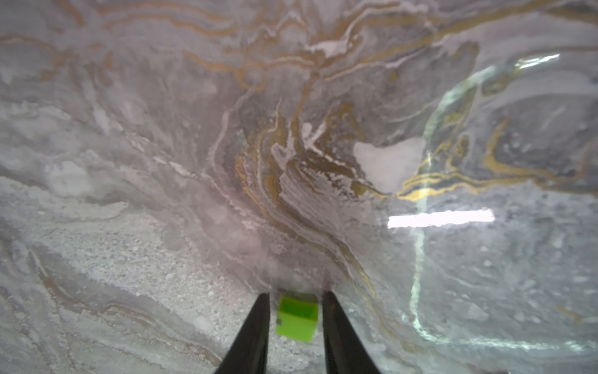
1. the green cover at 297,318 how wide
0.7 in.
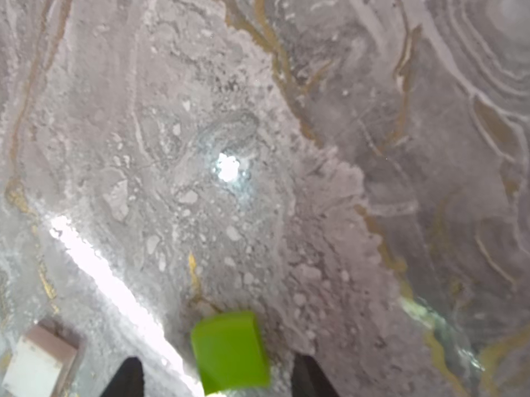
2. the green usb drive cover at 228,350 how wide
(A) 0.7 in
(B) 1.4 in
(A)
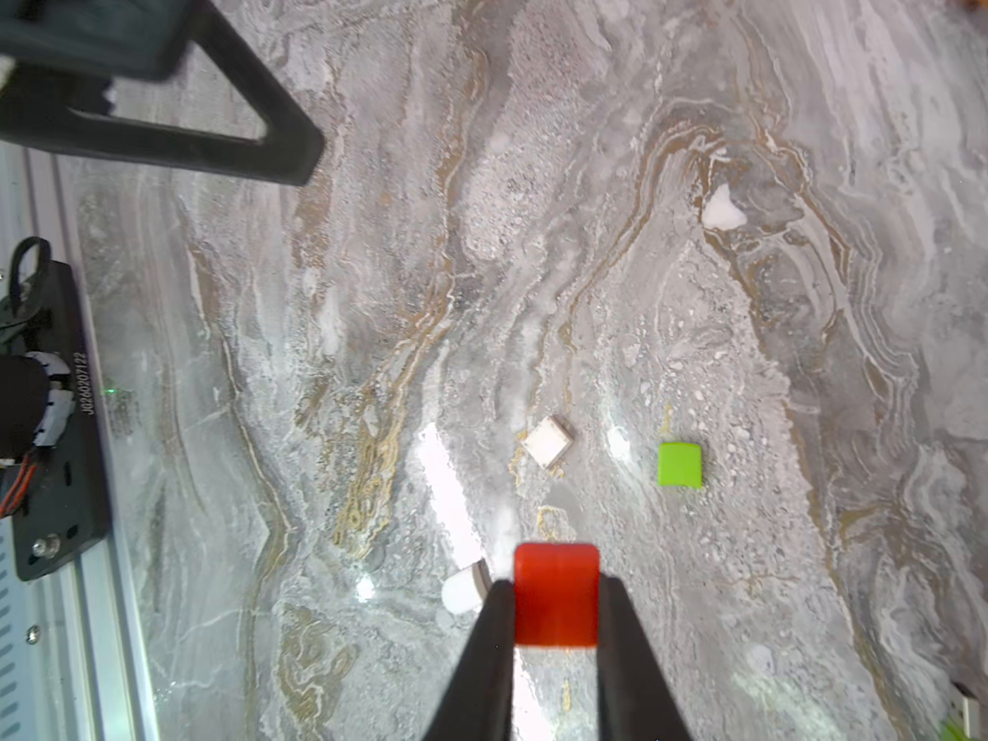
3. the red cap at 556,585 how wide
0.6 in.
